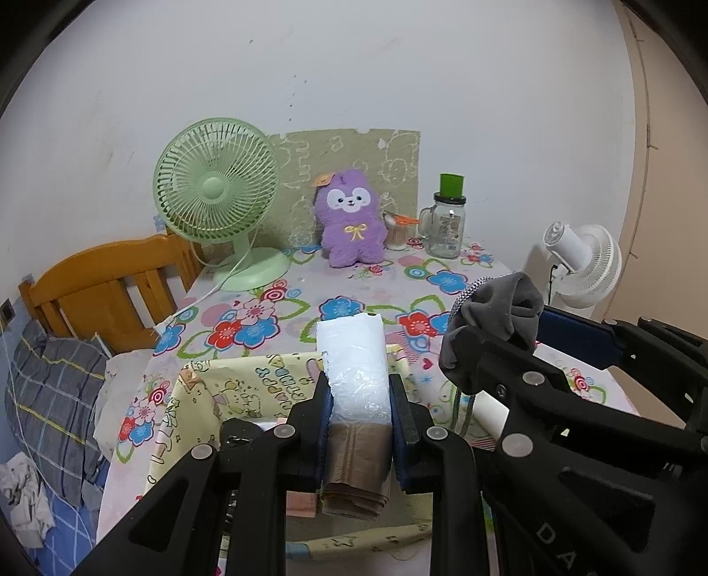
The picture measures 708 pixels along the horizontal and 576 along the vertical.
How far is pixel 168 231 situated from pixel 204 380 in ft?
1.641

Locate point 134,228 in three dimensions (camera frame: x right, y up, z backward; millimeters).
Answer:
(-584, 213, -517)

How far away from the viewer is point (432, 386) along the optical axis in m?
0.304

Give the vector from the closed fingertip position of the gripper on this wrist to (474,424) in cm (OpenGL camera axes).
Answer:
(12.7, -8.9, -12.5)

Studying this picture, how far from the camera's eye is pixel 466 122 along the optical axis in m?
0.528

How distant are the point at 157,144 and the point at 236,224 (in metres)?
0.369

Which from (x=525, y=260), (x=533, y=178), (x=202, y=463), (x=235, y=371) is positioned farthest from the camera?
(x=525, y=260)

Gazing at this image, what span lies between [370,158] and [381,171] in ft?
0.137

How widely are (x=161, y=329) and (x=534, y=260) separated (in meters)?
1.080

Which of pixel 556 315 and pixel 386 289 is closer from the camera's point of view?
pixel 556 315

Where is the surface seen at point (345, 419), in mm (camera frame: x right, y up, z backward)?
(-4, -40, -94)

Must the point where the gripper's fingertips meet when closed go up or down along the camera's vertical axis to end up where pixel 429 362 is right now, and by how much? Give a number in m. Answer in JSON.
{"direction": "down", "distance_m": 0.032}

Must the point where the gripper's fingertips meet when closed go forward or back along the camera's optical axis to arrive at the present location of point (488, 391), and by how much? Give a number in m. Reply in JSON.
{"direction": "back", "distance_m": 0.046}

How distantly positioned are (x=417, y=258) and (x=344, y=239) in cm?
16.9

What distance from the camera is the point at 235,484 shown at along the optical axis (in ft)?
0.208

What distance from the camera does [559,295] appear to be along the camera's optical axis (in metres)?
0.685

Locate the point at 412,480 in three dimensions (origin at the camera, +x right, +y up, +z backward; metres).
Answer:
(0.016, -0.048, -0.065)

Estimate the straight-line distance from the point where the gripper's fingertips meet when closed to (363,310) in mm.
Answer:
302

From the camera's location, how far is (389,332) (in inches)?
15.16

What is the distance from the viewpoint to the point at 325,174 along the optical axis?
0.570 meters

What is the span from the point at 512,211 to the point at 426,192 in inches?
11.82

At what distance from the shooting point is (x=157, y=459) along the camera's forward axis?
0.426ft

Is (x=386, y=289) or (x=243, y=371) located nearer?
(x=243, y=371)

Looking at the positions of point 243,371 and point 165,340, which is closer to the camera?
point 243,371

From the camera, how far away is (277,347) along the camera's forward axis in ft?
1.200

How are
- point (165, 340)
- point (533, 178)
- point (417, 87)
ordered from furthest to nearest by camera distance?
point (533, 178) → point (417, 87) → point (165, 340)

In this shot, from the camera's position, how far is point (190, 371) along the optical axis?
20.2 centimetres
